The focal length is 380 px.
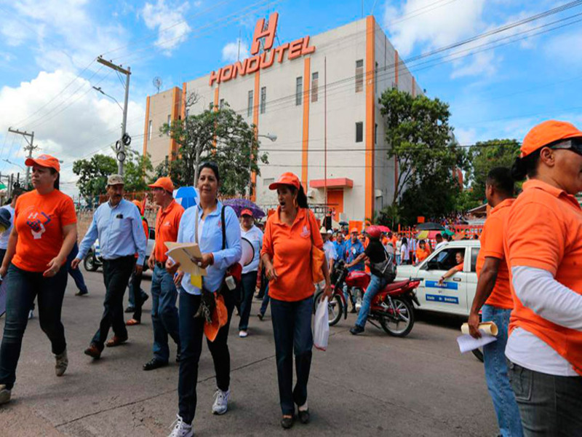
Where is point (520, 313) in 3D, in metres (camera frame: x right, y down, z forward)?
(0.93, 0.38, 1.52)

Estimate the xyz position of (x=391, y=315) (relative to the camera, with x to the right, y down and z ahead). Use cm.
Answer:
(171, 165, 638)

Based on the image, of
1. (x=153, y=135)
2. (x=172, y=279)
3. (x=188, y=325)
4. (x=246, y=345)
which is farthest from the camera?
(x=153, y=135)

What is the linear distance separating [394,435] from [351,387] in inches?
37.8

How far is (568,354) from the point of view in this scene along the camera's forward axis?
1.36 meters

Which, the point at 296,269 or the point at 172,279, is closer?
the point at 296,269

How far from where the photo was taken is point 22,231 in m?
3.47

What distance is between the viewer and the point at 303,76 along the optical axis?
30266mm

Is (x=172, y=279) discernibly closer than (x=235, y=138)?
Yes

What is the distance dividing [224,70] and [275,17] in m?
6.99

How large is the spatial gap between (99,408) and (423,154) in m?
25.8

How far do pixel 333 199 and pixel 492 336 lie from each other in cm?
2592

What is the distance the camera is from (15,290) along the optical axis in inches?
133

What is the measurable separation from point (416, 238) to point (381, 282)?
12.4 meters

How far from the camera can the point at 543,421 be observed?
55.4 inches

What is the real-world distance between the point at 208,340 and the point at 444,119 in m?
27.6

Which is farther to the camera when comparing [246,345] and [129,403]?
[246,345]

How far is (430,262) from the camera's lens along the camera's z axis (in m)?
7.53

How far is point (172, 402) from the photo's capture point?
11.1 feet

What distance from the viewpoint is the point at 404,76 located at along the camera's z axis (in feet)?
108

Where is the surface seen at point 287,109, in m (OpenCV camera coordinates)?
(-0.27, -9.05, 31.22)

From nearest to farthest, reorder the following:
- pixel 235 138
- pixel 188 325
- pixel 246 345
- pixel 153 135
pixel 188 325 < pixel 246 345 < pixel 235 138 < pixel 153 135

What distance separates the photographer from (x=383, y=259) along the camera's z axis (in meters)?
6.38
